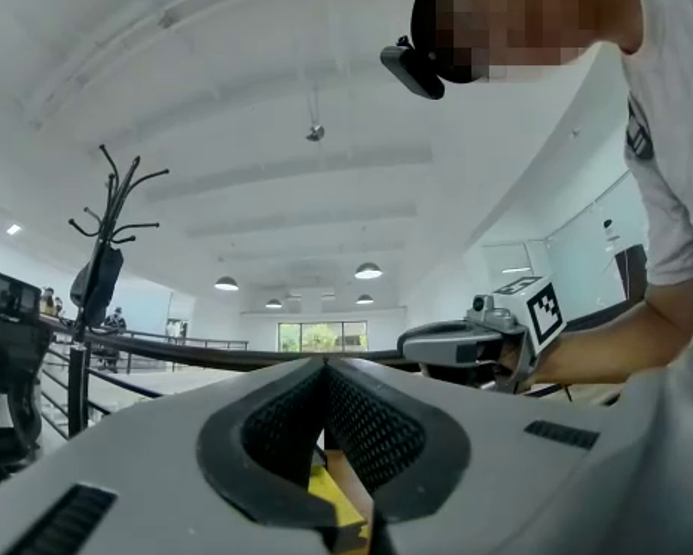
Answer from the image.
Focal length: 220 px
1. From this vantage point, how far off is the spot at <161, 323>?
Depth: 5426 mm.
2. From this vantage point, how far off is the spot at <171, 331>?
Depth: 5597 mm.
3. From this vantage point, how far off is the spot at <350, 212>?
Depth: 5019 mm.
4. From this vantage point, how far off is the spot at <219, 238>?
Depth: 5251 mm.
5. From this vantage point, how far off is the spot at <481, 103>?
Depth: 2189 mm.
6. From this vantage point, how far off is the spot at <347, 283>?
Depth: 7576 mm.
